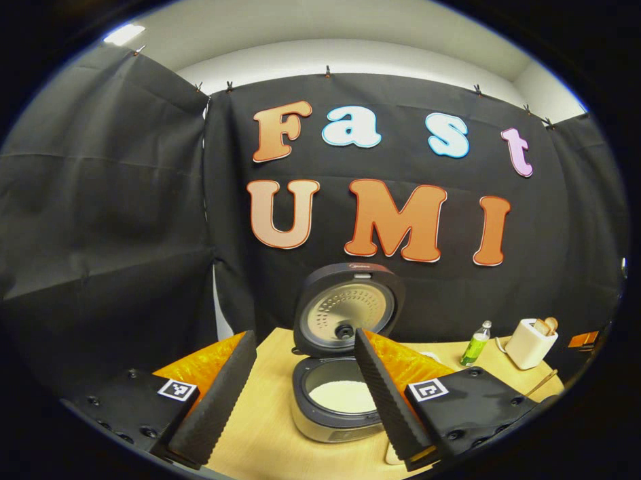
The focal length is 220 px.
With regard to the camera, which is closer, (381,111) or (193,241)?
(381,111)

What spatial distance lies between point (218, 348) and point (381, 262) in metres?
0.750

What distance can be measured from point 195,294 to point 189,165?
2.280ft

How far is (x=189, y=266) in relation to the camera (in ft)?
2.683

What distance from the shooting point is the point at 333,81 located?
2.458 feet

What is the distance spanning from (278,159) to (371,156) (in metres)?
0.384

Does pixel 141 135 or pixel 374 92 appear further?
pixel 374 92

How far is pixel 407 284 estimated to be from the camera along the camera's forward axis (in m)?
0.783

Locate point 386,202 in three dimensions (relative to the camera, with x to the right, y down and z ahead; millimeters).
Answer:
(245, -157, 762)

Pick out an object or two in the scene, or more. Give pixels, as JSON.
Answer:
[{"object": "cooker", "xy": [336, 418]}]

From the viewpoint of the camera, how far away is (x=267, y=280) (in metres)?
0.982

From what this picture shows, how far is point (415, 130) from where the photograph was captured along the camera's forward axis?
710 millimetres

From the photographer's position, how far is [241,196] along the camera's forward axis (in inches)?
37.43

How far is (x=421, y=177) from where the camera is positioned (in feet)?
2.398

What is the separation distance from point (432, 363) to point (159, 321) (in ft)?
3.035

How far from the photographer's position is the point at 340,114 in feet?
2.512

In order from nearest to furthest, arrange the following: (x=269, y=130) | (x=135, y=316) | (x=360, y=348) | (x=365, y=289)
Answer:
(x=360, y=348), (x=365, y=289), (x=135, y=316), (x=269, y=130)

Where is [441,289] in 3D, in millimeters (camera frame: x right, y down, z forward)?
(490, 220, 754)
